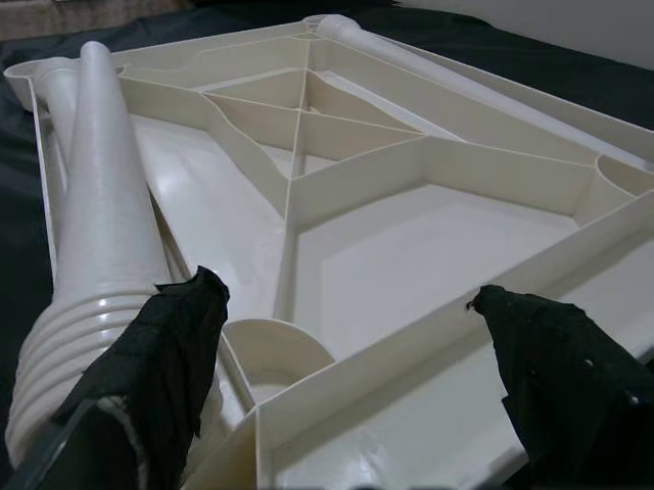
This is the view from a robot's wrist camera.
The z-distance from the camera to the spot at pixel 475,70 is 33.5 cm.
Seen from the camera, the spot at pixel 527,280 lies at a depth of 17.6 cm.
The camera is separated from the spot at pixel 360,403 by 14.5 cm.
The spot at pixel 321,265 and the spot at pixel 475,70 are 23.0 cm apart.
